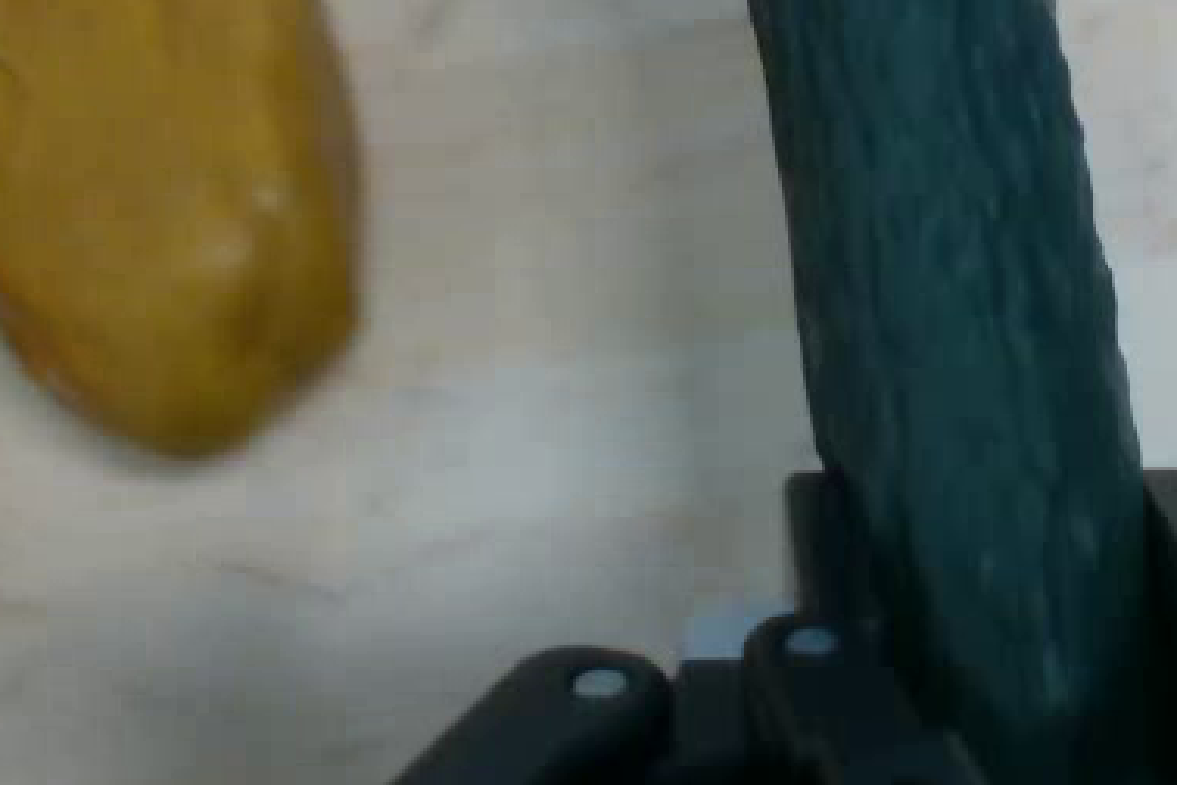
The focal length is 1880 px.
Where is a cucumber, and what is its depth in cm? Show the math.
Location: (966, 384)
Edges: (795, 267), (1091, 208)
Apparent size = sqrt((1091 - 795)^2 + (267 - 208)^2) = 302 px
True size ≈ 2.9 cm
Distance from the camera = focal length * true size / apparent size = 1880 * 2.9 / 302 = 18.1 cm
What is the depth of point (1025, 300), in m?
0.177
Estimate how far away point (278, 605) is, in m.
0.271
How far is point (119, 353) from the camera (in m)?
0.231
